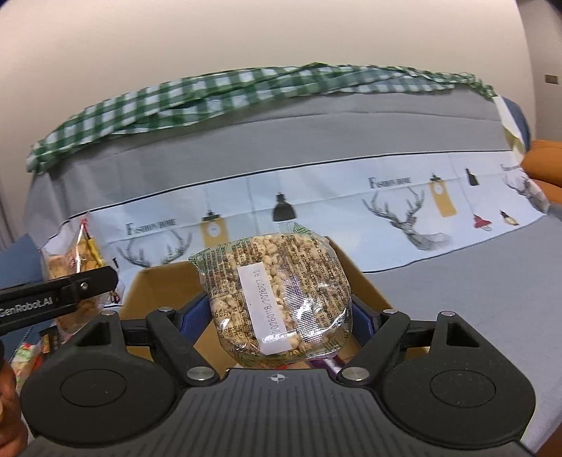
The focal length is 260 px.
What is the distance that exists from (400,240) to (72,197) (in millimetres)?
825

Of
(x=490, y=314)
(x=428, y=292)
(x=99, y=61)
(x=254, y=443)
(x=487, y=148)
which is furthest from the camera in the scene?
(x=487, y=148)

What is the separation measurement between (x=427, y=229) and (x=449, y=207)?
0.122 metres

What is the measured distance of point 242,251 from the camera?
14.0 centimetres

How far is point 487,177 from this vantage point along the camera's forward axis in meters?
0.659

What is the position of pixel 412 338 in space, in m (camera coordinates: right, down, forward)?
(0.049, 0.037, 0.082)

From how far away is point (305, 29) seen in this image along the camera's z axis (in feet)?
2.133

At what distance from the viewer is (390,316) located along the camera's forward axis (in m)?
0.089

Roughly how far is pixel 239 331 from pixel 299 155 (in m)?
0.564

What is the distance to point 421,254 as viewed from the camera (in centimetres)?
52.0

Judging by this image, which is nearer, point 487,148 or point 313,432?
point 313,432

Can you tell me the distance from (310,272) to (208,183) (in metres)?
0.516

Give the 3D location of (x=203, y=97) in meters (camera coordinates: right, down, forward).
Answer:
(-0.178, -0.333, 0.549)

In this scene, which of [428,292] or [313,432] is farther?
[428,292]

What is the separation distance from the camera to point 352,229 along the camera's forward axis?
60.2cm

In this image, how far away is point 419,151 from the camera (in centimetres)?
65.4

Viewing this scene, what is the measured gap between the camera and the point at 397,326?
81 millimetres
